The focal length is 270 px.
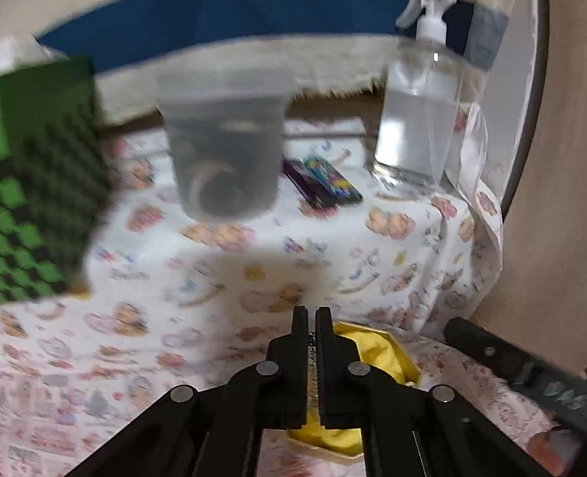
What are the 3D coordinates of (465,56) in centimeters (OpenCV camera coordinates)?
(15.5, -17.0, 17.3)

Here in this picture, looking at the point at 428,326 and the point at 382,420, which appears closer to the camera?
the point at 382,420

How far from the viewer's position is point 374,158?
10.09 inches

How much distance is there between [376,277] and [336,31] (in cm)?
21.2

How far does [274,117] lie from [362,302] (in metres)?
0.18

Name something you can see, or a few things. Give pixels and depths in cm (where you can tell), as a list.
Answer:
- translucent grey cup [224,142]: 15.4 cm
- shallow gold-edged jewelry box [400,350]: 20.5 cm
- small dark wrapped packet [322,180]: 22.7 cm
- table [228,285]: 19.4 cm
- clear spray bottle [420,111]

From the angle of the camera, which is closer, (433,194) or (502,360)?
(502,360)

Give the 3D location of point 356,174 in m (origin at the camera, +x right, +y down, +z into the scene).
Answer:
(0.060, -0.062, 0.255)

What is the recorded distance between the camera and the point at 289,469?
161 millimetres

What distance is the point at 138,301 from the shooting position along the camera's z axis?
0.562 ft

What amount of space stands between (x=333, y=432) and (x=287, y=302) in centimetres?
11.4

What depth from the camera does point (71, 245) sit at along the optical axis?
0.13 m

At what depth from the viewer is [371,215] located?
20.4 centimetres

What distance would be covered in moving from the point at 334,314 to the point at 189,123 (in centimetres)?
20.8

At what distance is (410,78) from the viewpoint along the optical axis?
0.650ft

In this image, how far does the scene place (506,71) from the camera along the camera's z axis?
0.20 m

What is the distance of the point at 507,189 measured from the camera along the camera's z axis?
0.25m

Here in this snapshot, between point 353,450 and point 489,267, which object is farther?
point 489,267
